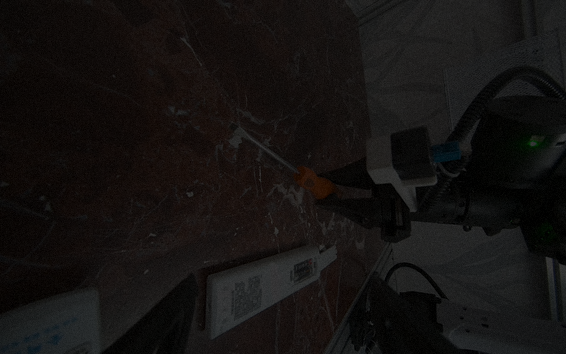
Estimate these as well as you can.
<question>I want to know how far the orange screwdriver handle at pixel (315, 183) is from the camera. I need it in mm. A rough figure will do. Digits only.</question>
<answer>237</answer>
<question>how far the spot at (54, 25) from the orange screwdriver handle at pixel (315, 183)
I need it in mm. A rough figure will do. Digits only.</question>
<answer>238</answer>
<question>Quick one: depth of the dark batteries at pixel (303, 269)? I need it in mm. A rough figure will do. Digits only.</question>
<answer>279</answer>
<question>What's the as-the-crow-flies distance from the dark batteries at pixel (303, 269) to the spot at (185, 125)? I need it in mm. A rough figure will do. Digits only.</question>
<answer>225</answer>
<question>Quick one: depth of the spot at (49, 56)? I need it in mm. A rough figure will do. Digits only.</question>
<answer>124</answer>
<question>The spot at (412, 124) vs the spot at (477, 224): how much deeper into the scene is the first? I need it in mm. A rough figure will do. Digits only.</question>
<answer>435</answer>
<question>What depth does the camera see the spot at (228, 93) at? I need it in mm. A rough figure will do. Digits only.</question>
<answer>227</answer>
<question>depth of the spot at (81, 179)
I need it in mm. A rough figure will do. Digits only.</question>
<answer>131</answer>
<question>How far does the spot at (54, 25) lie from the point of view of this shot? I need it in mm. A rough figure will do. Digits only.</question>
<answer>127</answer>
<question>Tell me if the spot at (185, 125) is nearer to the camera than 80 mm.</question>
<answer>No.</answer>
